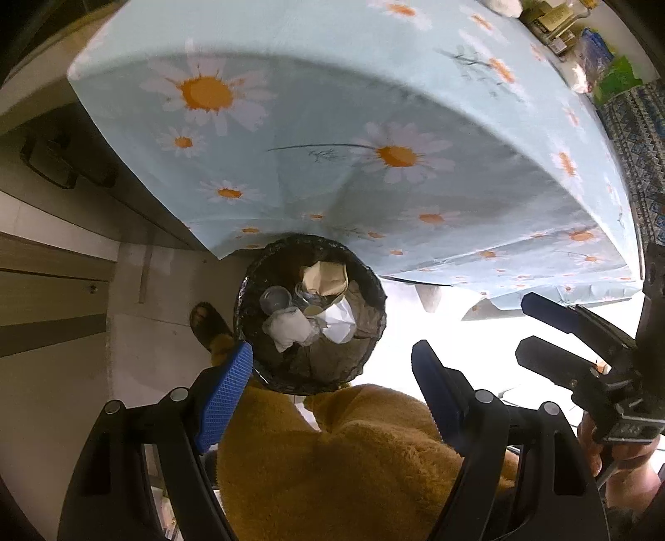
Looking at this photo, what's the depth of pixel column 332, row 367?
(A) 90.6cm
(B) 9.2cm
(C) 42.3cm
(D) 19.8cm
(C)
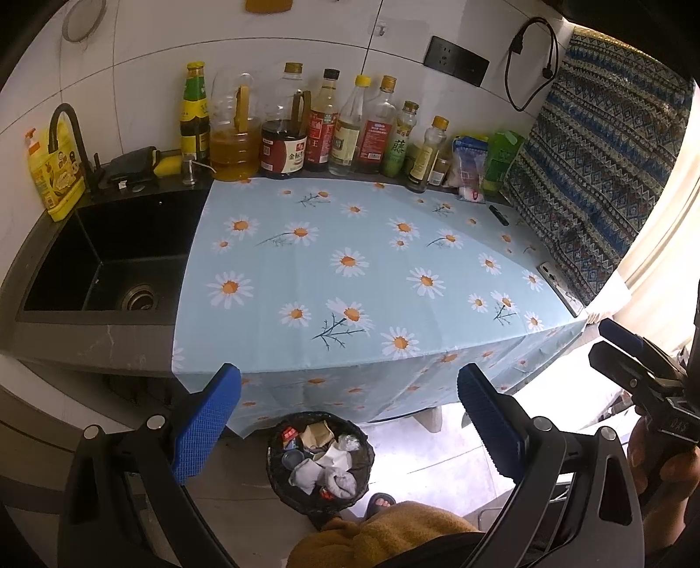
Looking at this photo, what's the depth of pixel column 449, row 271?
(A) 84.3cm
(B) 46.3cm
(B)
